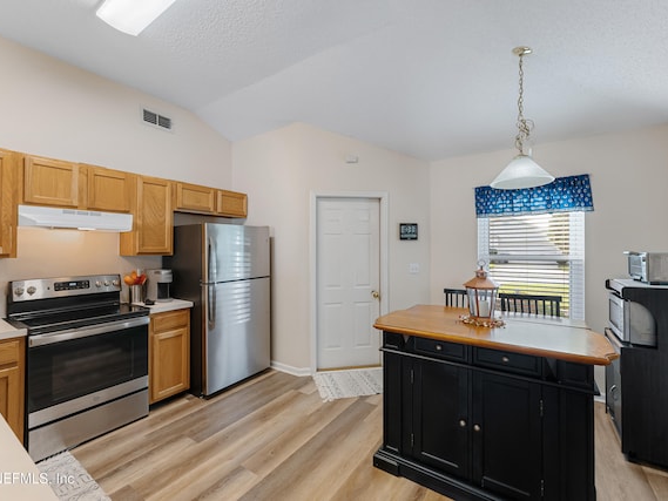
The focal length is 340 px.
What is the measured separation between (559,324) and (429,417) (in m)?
1.05

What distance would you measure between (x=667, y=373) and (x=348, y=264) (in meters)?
2.70

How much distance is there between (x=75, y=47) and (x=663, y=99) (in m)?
4.55

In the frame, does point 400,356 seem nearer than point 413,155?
Yes

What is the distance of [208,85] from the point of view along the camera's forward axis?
3149 mm

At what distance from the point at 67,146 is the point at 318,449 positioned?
3200 millimetres

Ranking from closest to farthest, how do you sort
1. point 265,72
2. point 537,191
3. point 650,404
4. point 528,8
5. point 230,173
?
1. point 528,8
2. point 650,404
3. point 265,72
4. point 537,191
5. point 230,173

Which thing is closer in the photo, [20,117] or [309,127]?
[20,117]

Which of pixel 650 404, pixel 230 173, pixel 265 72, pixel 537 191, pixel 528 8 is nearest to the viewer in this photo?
pixel 528 8

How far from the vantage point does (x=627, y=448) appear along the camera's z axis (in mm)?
2336

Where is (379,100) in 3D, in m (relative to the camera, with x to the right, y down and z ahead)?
(0.42, -1.39, 3.12)

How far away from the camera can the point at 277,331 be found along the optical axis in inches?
154

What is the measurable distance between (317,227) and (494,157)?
2160 millimetres

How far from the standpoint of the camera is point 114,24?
206 centimetres

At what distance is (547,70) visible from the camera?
2.45 m

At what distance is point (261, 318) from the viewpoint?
369 cm

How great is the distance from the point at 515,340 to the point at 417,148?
2.69 m

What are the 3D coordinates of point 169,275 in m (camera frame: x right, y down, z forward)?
(-1.61, 0.24, 3.23)

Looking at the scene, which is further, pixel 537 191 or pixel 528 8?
pixel 537 191

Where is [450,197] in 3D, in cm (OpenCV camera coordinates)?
(142, -65, 418)

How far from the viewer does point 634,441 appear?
2.32m

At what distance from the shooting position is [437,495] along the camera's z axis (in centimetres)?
199

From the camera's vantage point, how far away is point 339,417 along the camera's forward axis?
2871 millimetres
